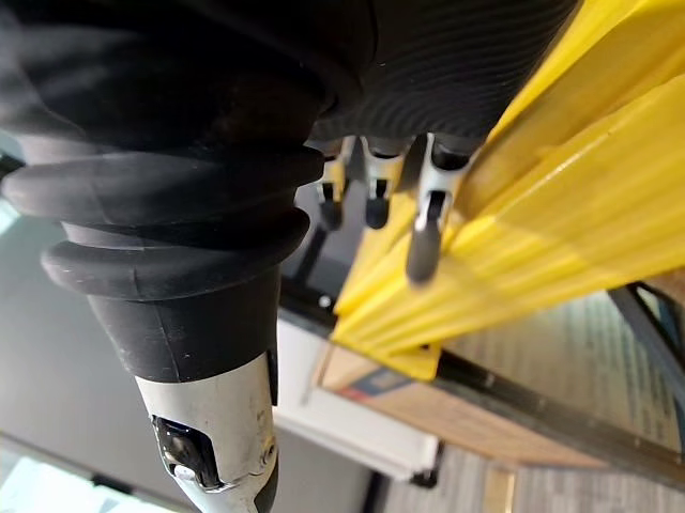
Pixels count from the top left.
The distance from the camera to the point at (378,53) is 66 mm.
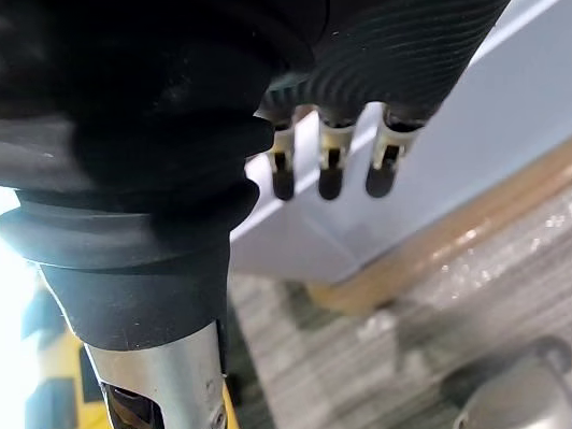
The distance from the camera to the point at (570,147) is 512 mm.
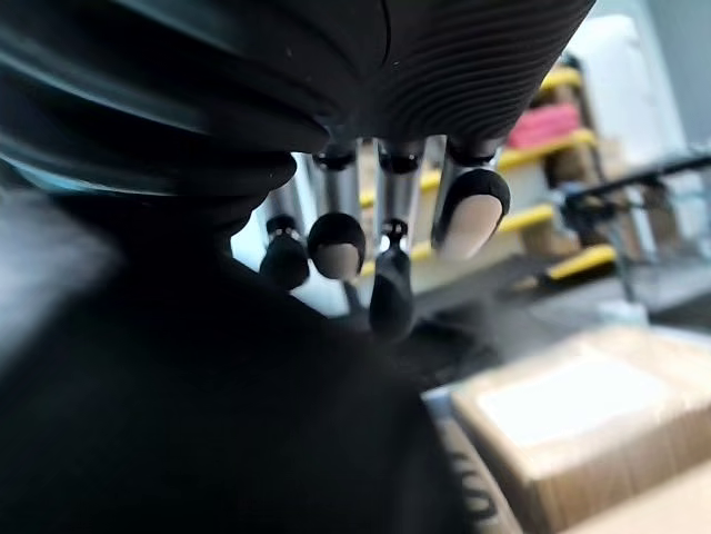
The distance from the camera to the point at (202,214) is 75 mm.
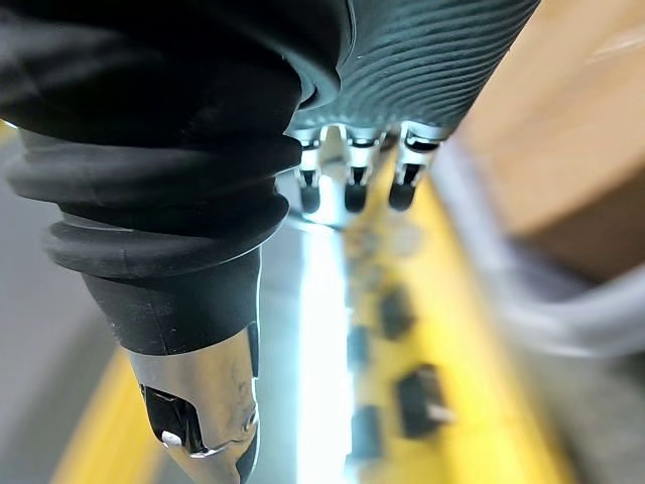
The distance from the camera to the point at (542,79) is 223 mm.
